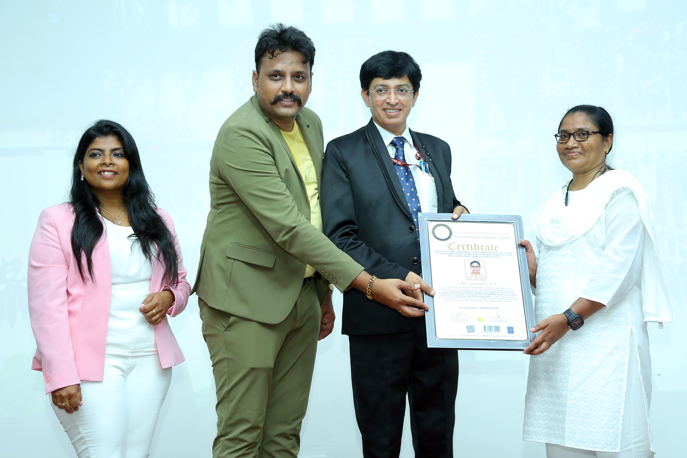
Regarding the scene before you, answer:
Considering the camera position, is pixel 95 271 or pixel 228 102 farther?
pixel 228 102

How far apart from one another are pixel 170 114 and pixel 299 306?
6.25 feet

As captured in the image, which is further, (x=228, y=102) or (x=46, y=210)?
(x=228, y=102)

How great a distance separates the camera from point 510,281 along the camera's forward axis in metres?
2.01

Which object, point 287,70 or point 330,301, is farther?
point 330,301

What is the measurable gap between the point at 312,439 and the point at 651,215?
235cm

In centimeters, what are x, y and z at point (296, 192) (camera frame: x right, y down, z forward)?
(-18, -14, 203)

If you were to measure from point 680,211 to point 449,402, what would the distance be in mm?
2330

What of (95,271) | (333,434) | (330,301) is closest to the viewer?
(95,271)

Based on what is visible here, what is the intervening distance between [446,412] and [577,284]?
0.68 m

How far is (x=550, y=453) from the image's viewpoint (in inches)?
84.7

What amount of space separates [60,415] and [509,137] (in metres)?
2.84

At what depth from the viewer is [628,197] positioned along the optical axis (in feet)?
6.50

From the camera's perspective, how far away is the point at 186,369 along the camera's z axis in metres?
3.39

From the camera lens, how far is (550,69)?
11.3 ft

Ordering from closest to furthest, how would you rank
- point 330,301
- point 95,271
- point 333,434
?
point 95,271, point 330,301, point 333,434

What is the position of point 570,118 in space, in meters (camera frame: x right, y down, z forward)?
(0.88, -0.43, 2.12)

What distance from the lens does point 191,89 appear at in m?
3.39

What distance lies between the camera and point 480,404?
3424 mm

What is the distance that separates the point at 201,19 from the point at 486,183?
2058 millimetres

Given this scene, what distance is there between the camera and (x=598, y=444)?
6.29ft

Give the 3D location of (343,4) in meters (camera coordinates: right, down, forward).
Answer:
(0.00, -1.42, 3.44)

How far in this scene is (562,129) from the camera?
7.02 ft
